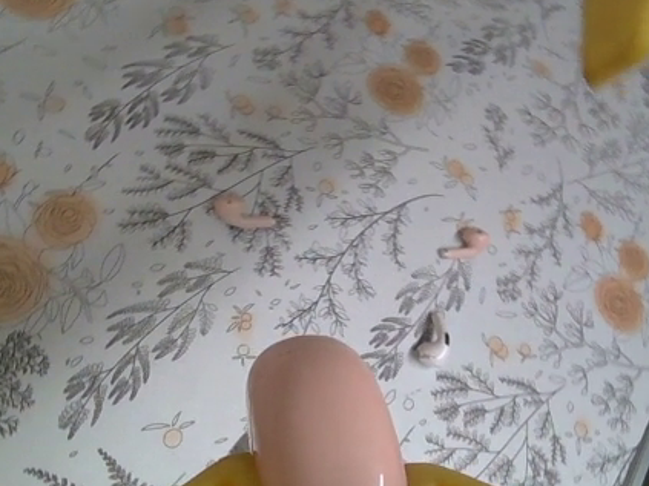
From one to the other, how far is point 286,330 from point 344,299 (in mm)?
38

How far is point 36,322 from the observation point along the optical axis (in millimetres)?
262

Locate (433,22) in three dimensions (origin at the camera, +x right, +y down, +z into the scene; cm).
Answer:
(7.9, -15.9, 43.9)

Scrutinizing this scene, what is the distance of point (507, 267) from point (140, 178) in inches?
8.65

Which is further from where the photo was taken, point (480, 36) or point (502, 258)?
point (480, 36)

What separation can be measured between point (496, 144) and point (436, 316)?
0.476ft

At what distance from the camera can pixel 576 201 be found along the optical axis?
412 millimetres

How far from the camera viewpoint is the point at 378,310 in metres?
0.323

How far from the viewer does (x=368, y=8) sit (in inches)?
16.57

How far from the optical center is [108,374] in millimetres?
263

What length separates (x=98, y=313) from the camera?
272mm

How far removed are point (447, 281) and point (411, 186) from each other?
6.3cm

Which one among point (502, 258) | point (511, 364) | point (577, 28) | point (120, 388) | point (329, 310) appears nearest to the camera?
point (120, 388)

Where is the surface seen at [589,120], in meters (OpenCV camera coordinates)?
(0.201, -0.093, 0.455)

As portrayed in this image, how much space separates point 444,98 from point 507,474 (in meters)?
0.242

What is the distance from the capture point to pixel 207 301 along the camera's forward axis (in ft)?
0.960

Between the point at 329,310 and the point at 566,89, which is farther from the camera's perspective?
the point at 566,89

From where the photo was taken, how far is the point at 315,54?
0.385 metres

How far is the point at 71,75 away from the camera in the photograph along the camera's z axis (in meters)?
0.320

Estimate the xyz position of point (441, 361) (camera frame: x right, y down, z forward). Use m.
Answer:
(0.062, 0.063, 0.313)

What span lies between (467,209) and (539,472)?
0.160 m

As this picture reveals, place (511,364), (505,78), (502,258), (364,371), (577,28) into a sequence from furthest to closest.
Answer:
(577,28) → (505,78) → (502,258) → (511,364) → (364,371)

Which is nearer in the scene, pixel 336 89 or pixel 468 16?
pixel 336 89
